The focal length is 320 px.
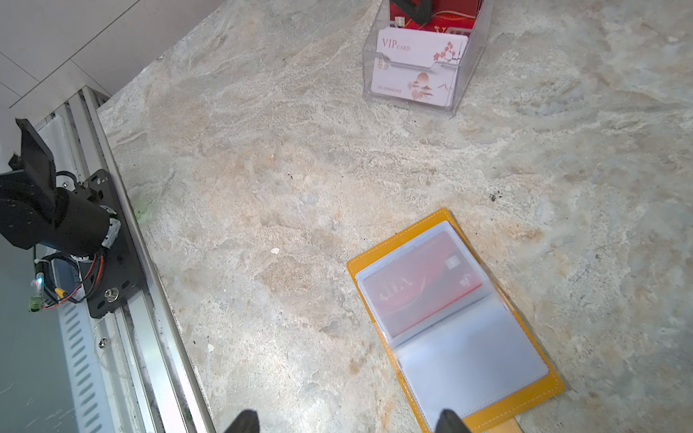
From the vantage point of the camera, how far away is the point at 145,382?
1.015ft

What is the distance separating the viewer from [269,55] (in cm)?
46.2

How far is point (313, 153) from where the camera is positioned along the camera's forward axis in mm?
371

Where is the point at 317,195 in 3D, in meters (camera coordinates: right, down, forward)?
(-0.033, -0.019, 0.345)

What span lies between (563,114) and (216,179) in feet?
1.24

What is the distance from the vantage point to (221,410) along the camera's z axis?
277 millimetres

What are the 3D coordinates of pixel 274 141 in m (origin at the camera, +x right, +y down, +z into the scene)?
(-0.090, -0.083, 0.394)

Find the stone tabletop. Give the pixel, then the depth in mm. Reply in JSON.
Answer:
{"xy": [636, 140], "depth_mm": 281}

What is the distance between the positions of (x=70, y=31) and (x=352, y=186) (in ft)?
1.75

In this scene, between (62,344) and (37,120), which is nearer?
(62,344)

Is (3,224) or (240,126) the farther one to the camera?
(240,126)

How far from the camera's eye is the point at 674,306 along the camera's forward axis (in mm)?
226

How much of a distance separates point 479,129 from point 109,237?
1.427 ft

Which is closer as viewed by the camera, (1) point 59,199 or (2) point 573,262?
(2) point 573,262

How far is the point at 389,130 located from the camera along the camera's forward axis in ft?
1.17

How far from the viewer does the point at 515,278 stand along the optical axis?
0.854 feet

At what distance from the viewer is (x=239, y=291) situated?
1.059ft

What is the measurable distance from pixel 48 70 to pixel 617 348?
2.645 ft
